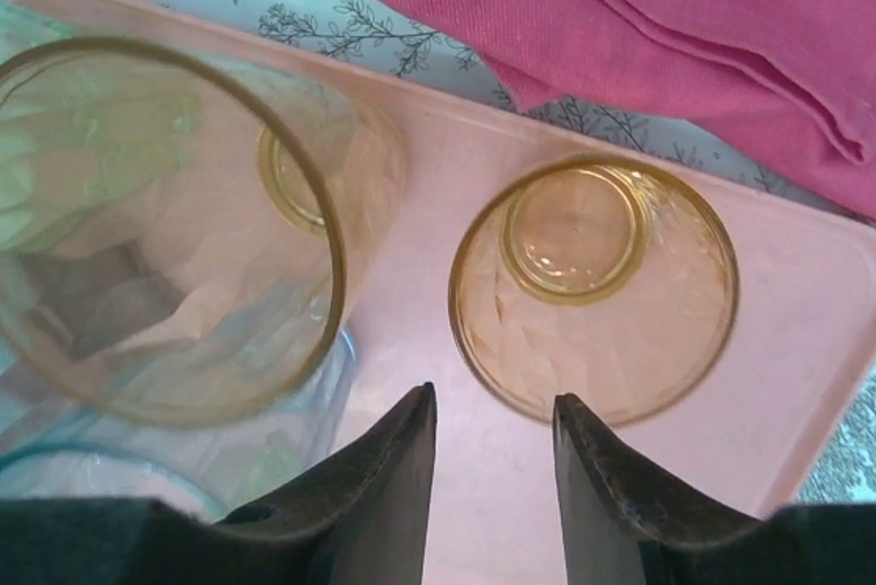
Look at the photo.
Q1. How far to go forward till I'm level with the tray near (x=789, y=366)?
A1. approx. 3.4 inches

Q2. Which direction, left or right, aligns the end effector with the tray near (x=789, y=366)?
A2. right

